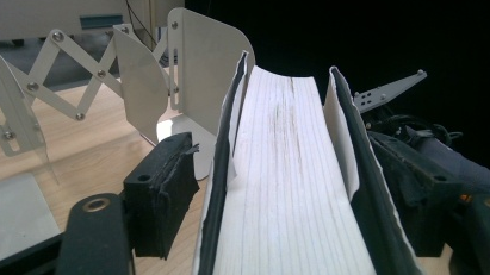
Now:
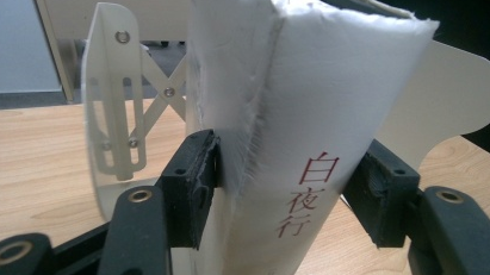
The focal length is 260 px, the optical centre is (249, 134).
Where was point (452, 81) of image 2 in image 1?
[226, 49]
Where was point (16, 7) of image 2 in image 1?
out of view
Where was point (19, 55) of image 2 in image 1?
out of view
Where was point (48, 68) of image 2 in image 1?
out of view
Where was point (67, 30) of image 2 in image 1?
out of view
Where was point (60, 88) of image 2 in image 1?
out of view
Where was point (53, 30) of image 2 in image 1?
out of view
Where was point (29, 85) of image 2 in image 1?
out of view
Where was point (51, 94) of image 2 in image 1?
out of view
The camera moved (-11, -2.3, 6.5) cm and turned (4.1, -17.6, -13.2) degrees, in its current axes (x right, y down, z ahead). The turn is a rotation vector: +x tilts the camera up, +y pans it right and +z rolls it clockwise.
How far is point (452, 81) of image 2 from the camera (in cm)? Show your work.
Match in image 1: (226, 49)
Lens distortion: small
With the camera's turn undone = (226, 49) rotated by (-4.1, 17.6, 13.2) degrees = (324, 73)
Parallax in x = 324 - 452 = -128 px
Pixels from centre = 324 - 249 = 75 px
Depth = (focal length × move right - pixels from centre × move ahead) / parallax = (260 × (-11) - 75 × 6.5) / (-128) = (-2860 - 487.5) / (-128) = -3347.5 / (-128) = 26.2 cm
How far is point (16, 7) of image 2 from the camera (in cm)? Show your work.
Match in image 1: out of view, so can't triangulate
Estimated depth ≈ 108.1 cm
